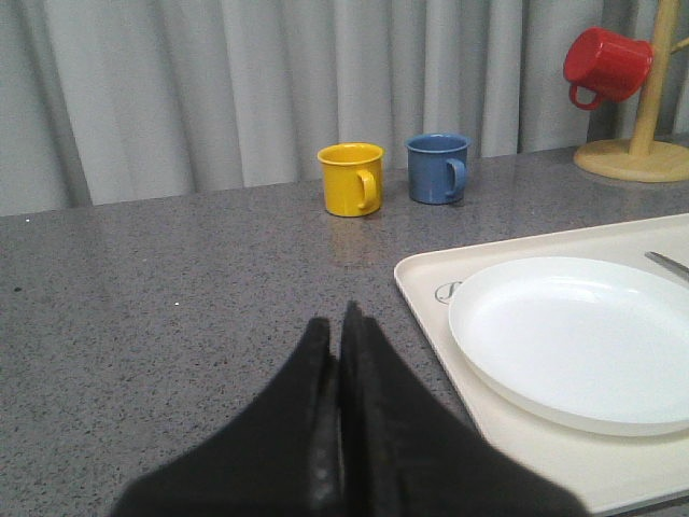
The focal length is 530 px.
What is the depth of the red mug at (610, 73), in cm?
61.7
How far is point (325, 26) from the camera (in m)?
0.685
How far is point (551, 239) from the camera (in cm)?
51.2
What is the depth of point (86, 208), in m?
0.699
